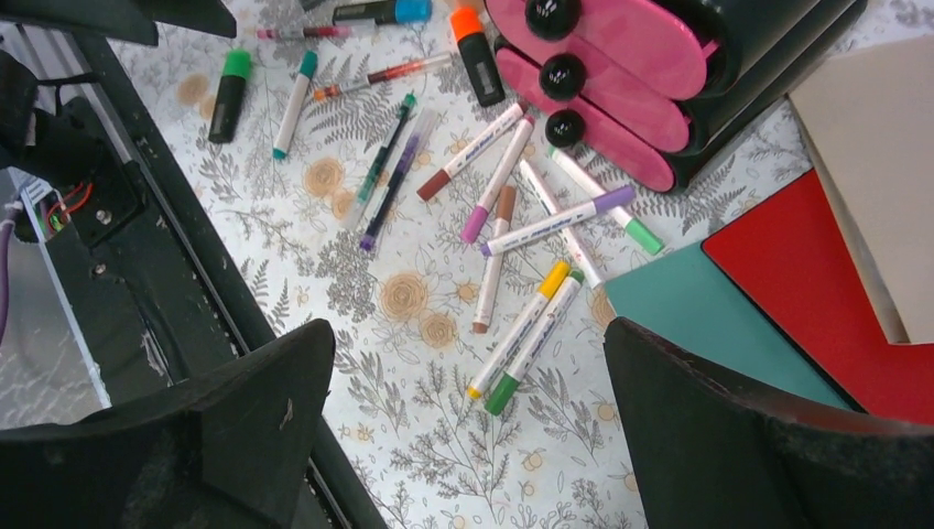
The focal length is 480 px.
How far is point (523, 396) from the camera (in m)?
0.35
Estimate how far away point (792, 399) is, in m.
0.08
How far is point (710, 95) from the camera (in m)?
0.24
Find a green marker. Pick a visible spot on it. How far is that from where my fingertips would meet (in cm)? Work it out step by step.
Where the fingertips would meet: at (468, 328), depth: about 14.9 cm
Green marker: at (540, 333), depth: about 35.0 cm
Forward = object depth - fingertip depth = 35.0 - 14.9 = 20.1 cm
Right of the fingertips: about 5.1 cm
Down from the fingertips: about 2.8 cm
Straight-line distance = sqrt(forward^2 + right^2 + down^2) = sqrt(20.1^2 + 5.1^2 + 2.8^2) = 20.9 cm
